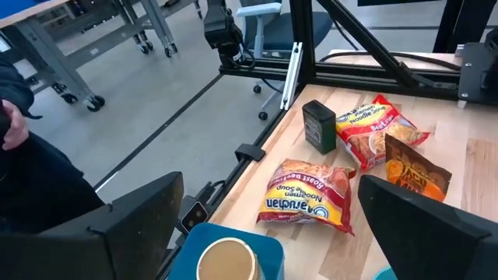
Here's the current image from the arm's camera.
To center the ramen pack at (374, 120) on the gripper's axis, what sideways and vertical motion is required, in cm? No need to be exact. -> Move 20 cm to the right and 6 cm down.
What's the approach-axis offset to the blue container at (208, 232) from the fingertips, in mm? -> I'd say 168 mm.
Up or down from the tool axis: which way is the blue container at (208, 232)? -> Shift down.
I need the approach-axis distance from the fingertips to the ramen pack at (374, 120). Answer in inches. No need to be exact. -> Around 12 in to go.
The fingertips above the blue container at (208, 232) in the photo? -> Yes.
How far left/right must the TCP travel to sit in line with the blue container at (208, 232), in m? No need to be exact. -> Probably 0.06 m to the left.
